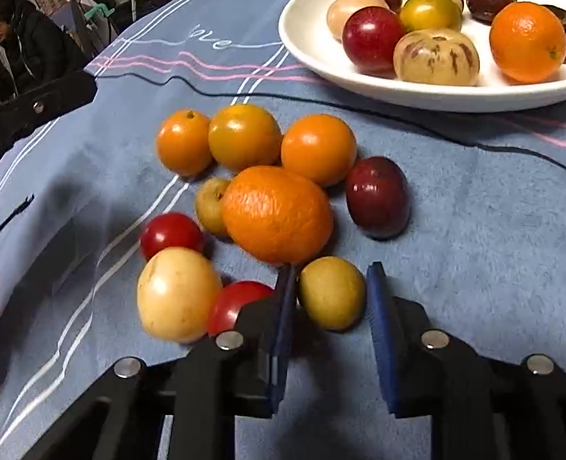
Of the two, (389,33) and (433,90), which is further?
(389,33)

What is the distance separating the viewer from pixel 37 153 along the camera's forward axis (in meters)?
0.338

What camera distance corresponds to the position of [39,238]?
23.7 cm

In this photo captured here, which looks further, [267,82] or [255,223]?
[267,82]

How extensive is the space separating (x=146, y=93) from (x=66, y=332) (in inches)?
8.90

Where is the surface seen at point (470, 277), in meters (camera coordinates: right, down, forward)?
(0.069, 0.019, 0.117)

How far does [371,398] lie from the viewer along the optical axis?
4.19 inches

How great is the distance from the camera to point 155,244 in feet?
0.510

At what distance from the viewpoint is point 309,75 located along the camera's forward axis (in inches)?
8.56

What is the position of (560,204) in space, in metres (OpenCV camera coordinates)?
(0.113, -0.007, 0.111)

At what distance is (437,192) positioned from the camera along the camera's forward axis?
0.459ft

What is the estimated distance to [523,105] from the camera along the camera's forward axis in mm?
123

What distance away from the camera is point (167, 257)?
5.21 inches

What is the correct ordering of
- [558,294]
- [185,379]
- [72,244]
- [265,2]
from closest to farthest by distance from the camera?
[185,379] → [558,294] → [72,244] → [265,2]

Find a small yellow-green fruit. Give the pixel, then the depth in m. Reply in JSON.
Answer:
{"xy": [333, 292], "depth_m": 0.113}

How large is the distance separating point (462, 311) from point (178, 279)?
10.4cm

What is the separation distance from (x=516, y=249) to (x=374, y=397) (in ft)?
0.251

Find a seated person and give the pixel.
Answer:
[25,41]

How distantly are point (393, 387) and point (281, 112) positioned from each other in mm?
176
